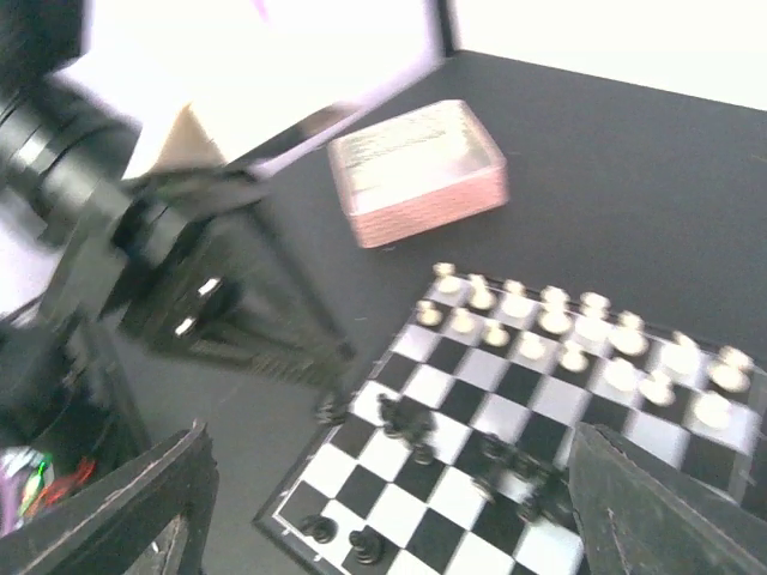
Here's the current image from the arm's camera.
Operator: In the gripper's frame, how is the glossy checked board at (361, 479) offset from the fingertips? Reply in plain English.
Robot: The fingertips will meet the glossy checked board at (361, 479) after a gripper-frame move of 1.9 cm left, 20.4 cm down and 17.6 cm forward.
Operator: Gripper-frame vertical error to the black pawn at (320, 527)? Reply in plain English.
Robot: For the arm to point straight at the black pawn at (320, 527), its up/down shift in the gripper's own frame is 21.9 cm down.
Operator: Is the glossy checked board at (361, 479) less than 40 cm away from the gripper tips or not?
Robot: Yes.
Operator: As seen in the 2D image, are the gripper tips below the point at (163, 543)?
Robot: No.
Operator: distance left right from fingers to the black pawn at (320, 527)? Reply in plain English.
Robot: Relative to the jaws, the side-to-side position of the black pawn at (320, 527) is 4.6 cm left.
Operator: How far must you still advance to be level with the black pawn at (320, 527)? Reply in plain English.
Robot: For the fingertips to be even with the black pawn at (320, 527), the arm must advance 14.6 cm.
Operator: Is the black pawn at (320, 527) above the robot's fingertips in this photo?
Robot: No.
